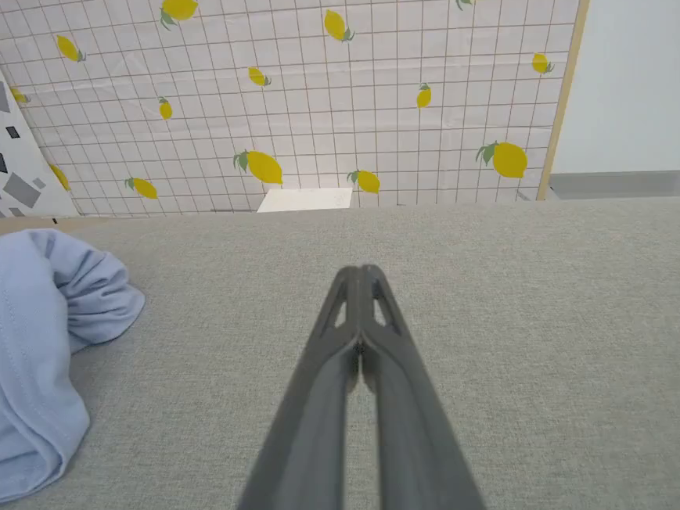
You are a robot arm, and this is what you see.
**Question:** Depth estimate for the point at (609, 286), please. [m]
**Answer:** About 0.290 m

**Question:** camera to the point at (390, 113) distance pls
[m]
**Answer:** About 0.796 m

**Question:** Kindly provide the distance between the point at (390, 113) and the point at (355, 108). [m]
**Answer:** About 0.074 m

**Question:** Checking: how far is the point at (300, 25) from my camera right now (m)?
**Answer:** About 0.711 m

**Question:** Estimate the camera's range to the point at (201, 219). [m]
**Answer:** About 0.448 m

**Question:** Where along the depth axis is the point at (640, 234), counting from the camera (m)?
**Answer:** About 0.345 m

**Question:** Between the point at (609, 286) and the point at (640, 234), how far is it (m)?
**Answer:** About 0.098 m

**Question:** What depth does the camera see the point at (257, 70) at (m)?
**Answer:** About 0.767 m

